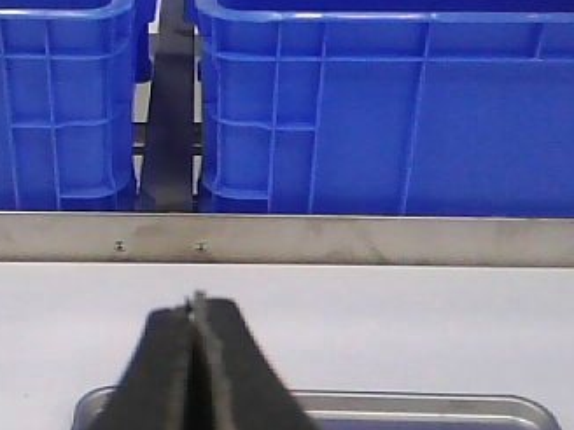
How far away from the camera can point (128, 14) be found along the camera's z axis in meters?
0.527

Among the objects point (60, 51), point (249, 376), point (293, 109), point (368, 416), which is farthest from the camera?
point (293, 109)

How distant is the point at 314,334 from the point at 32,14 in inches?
10.04

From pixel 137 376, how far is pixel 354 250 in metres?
0.513

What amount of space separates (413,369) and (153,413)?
1.393ft

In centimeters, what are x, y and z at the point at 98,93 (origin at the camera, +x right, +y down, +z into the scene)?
(-12.0, -7.7, 53.9)

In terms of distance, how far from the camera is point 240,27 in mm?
518

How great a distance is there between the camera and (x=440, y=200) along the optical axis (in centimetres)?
60.1

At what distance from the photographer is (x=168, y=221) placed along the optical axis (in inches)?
22.88

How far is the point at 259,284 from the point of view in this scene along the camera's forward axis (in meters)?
0.570

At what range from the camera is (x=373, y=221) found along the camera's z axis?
0.594 m

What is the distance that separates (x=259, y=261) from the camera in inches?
23.63

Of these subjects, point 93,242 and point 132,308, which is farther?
point 93,242

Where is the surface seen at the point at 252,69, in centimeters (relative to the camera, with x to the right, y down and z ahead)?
(-2.1, -9.1, 53.6)

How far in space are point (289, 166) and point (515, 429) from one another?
214 millimetres

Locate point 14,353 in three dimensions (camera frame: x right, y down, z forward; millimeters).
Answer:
(-154, 79, 484)

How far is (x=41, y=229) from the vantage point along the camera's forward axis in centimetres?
57.7

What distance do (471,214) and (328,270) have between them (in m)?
0.105

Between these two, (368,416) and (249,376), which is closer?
(249,376)

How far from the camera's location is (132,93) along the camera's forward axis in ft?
1.889

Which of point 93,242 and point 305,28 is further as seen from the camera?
point 93,242

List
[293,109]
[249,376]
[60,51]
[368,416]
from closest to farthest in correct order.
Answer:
[249,376], [368,416], [60,51], [293,109]
